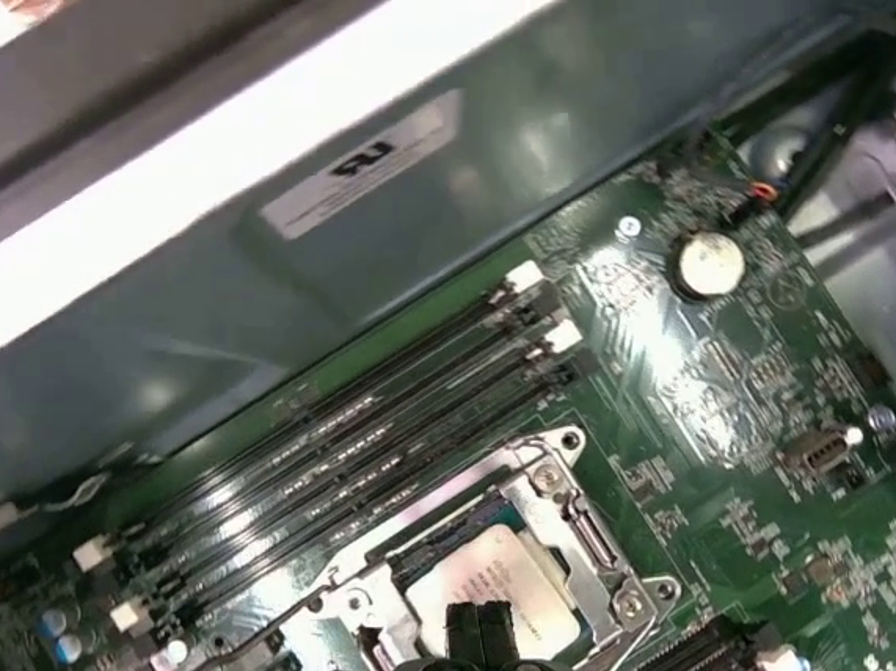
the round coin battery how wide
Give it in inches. Looks like 0.9 inches.
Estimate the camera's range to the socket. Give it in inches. It's about 7.5 inches away.
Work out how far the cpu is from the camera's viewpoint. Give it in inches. Estimated at 7.4 inches.
